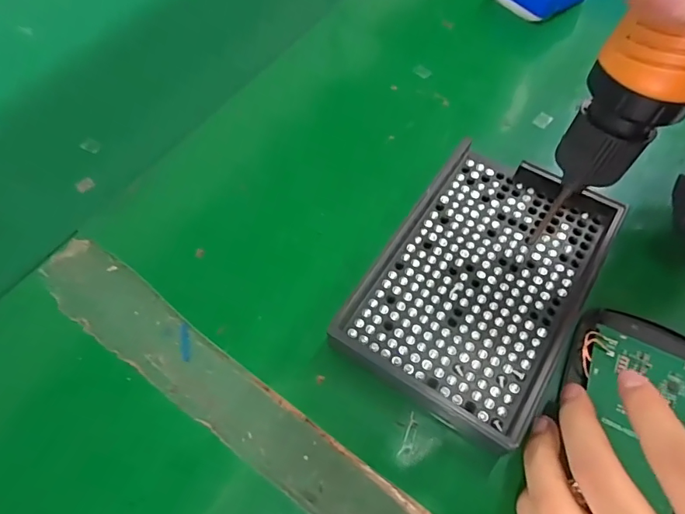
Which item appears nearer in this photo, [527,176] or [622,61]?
[622,61]

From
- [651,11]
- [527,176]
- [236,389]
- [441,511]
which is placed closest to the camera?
[651,11]

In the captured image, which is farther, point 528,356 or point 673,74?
point 528,356

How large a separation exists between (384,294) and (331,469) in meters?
0.081

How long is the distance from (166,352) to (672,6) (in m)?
0.232

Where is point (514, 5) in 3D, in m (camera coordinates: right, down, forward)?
(0.129, -0.189, 0.339)

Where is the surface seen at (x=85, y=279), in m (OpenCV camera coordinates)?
(-0.139, 0.012, 0.245)

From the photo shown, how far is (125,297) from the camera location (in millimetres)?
239

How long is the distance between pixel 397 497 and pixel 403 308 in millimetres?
81

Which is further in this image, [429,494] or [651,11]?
[429,494]

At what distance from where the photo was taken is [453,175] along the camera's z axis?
251 millimetres

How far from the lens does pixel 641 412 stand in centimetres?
16.3

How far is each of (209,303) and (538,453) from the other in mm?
166

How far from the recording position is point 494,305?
0.214m

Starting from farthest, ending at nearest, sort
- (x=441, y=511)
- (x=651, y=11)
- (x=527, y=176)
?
(x=527, y=176), (x=441, y=511), (x=651, y=11)

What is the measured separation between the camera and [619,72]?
0.143m

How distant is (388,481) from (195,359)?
10.6 cm

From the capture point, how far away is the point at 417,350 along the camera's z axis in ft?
0.672

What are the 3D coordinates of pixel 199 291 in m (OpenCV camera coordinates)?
(-0.075, 0.018, 0.238)

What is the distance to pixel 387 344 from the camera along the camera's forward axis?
0.678 ft

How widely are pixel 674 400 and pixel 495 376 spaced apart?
0.262 feet

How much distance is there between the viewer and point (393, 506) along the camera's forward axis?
18.8 centimetres

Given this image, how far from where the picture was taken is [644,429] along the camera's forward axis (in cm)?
15.8
